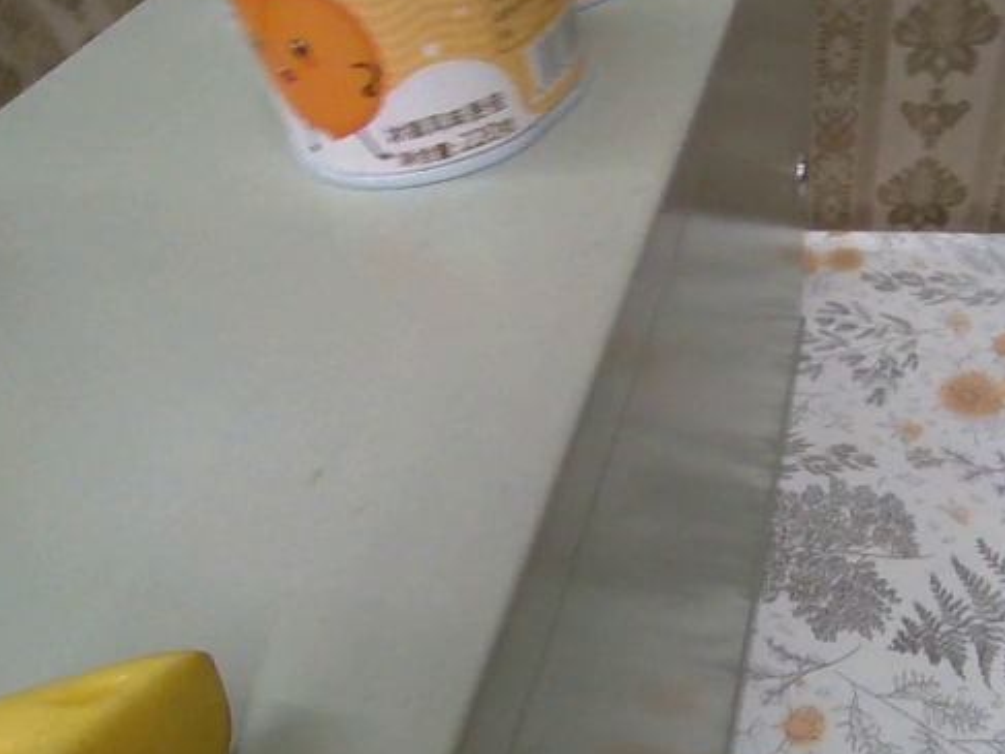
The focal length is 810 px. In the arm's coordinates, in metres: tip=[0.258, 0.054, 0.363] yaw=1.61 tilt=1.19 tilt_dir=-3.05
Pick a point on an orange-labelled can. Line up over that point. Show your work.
Orange-labelled can: pixel (407, 27)
Going straight down, the gripper lands at: (629, 690)
Gap right in the image: about -0.034 m
Gap up in the image: about 0.111 m
Image right, in the arm's axes = (cos(yaw), sin(yaw)) = (cos(1.61), sin(1.61)) = (-0.039, 0.999)
Image up, in the arm's axes = (-sin(yaw), cos(yaw)) = (-0.999, -0.039)
Move = gap right * image right + gap up * image up = -0.034 * (-0.039, 0.999) + 0.111 * (-0.999, -0.039) = (-0.110, -0.038) m
Target = tip + move = (0.258, 0.054) + (-0.110, -0.038) = (0.148, 0.016) m
Length of the move = sqrt((-0.110)^2 + (-0.038)^2) = 0.116 m
Already lined up (within 0.02 m)? 0.116 >= 0.02, so no
